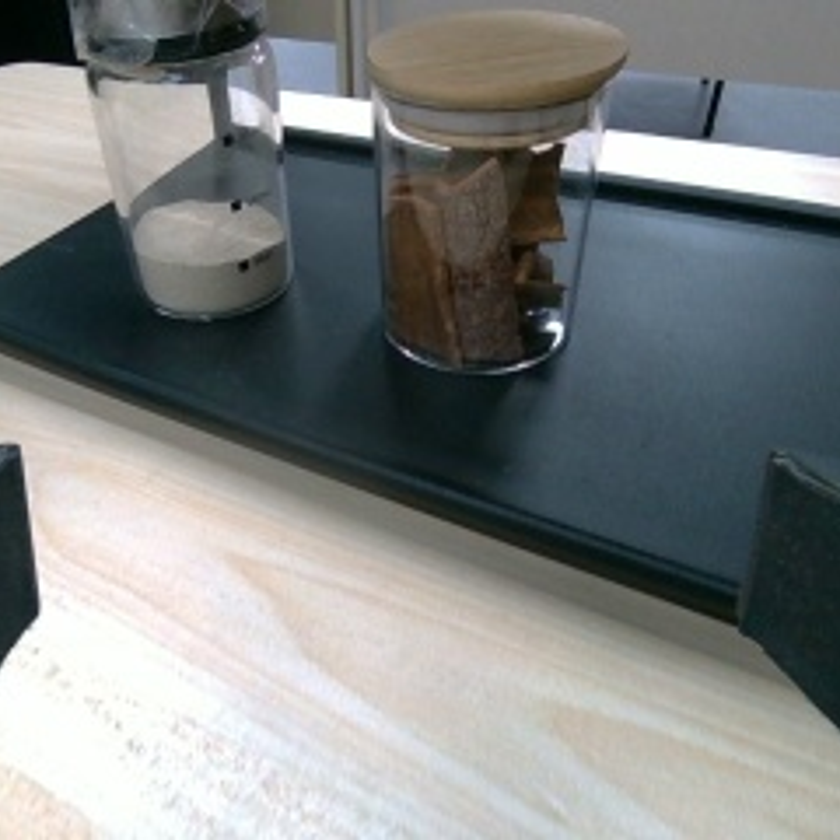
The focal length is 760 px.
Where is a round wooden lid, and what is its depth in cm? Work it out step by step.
Position in the image: (519, 61)
Opposite edges: (369, 61), (621, 61)
Size in the image = 621 − 369 = 252 px
Physical size ≈ 6.2 cm
Depth = focal length × physical size / size in the image = 760 × 6.2 / 252 = 18.7 cm
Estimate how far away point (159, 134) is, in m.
0.225
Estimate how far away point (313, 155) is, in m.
0.373
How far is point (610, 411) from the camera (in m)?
0.220
